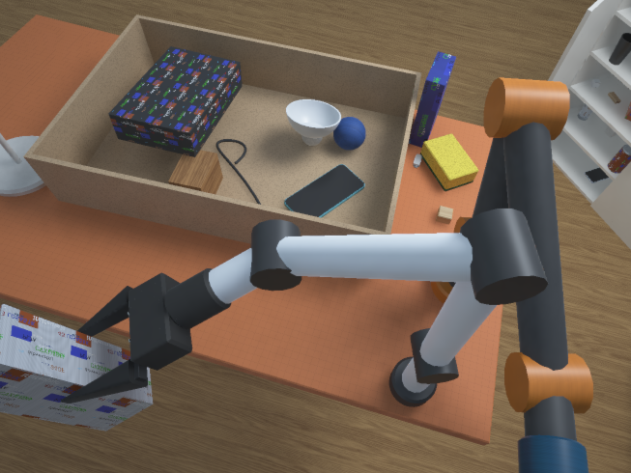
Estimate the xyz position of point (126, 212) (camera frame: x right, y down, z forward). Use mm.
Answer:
(-338, -42, 836)

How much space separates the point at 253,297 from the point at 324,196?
237mm

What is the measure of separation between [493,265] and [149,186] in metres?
0.59

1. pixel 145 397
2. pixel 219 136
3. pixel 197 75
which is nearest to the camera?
pixel 145 397

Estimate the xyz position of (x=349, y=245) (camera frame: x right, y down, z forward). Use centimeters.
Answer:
(3.1, 0.8, 40.2)

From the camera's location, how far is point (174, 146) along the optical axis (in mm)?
814

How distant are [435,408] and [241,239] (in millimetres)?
429

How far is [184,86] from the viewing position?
2.810 feet

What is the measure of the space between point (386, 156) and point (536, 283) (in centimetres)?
64.6

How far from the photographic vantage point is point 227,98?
901mm

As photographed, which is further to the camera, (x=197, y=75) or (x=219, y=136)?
(x=219, y=136)

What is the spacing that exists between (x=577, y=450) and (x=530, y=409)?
0.197 ft

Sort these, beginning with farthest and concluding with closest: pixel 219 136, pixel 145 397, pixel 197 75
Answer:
pixel 219 136 → pixel 197 75 → pixel 145 397

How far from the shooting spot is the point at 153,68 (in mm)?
886

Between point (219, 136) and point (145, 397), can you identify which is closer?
point (145, 397)

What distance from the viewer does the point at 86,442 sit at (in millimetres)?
1519

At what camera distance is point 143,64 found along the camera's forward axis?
1.01m

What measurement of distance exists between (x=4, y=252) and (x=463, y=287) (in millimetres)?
780

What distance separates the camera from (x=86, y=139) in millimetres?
884

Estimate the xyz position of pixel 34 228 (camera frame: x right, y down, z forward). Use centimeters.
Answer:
(-49.1, -1.4, 83.0)

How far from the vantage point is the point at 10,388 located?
46.2 centimetres

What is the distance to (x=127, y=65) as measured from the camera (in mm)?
954
